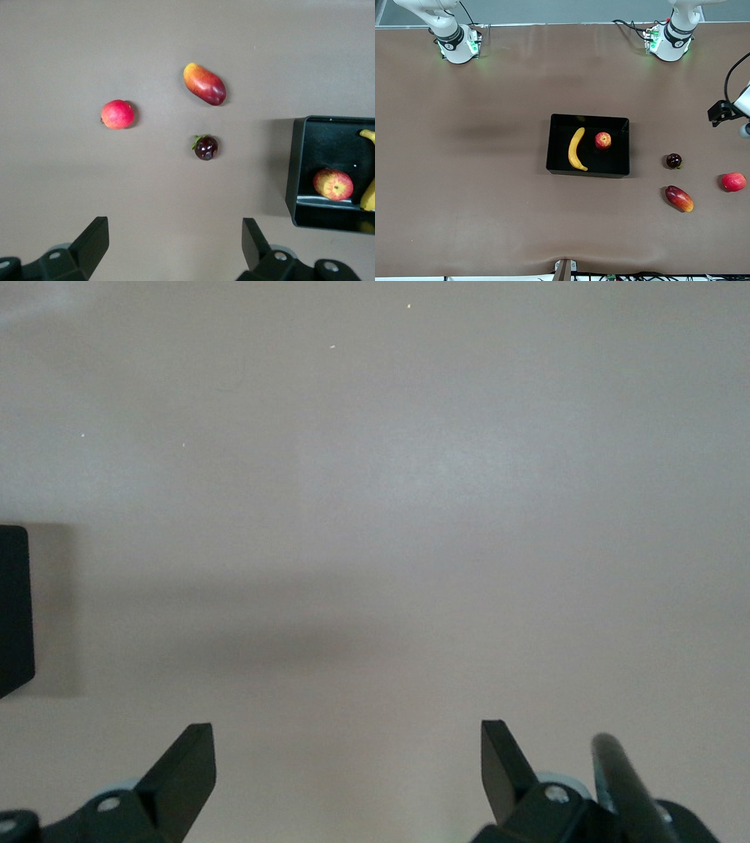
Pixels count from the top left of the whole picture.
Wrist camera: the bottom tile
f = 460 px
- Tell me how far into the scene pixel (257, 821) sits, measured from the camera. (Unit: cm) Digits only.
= 67.6
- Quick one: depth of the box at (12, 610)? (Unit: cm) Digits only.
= 59.5
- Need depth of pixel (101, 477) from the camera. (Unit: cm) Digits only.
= 61.7
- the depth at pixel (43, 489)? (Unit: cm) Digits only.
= 61.9
